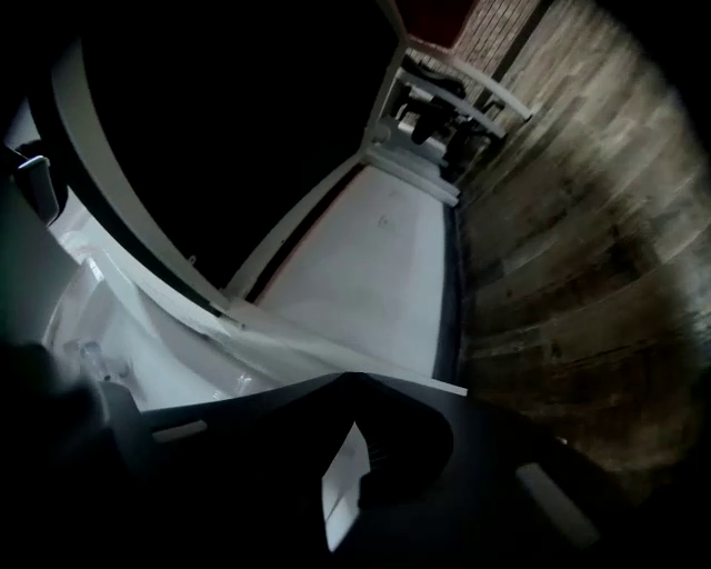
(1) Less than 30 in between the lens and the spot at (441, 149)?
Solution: no
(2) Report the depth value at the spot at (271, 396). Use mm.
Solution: 69 mm
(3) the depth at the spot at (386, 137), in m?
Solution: 0.746 m
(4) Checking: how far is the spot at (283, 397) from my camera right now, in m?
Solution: 0.068 m
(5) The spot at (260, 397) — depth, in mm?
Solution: 68 mm
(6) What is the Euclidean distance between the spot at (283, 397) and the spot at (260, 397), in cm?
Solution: 1.3 cm
